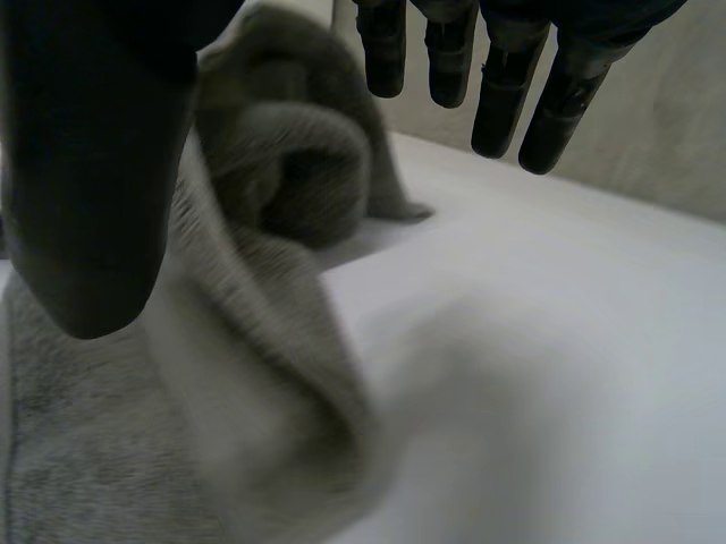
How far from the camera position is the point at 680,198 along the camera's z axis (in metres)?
0.544

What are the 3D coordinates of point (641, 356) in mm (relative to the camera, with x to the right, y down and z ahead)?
(176, 55, 276)

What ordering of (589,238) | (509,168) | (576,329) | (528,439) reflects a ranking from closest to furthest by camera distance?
(528,439) < (576,329) < (589,238) < (509,168)

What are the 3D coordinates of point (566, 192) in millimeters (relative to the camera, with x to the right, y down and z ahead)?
(268, -99, 575)

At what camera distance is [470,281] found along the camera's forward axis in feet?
1.111

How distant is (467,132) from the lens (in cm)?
71.8

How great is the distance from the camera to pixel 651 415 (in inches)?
9.21

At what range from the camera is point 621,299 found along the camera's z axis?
0.335 meters

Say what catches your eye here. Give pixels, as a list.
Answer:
- towel (273, 169)

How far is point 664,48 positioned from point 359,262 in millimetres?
468

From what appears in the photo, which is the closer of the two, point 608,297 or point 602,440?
point 602,440

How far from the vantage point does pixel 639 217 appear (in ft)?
1.701

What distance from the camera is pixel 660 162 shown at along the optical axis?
0.548 m

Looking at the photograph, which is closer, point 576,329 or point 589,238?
point 576,329

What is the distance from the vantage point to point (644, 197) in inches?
22.41

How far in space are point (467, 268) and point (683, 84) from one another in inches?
15.42

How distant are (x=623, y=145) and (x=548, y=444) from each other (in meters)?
0.499

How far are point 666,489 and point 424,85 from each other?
688 mm
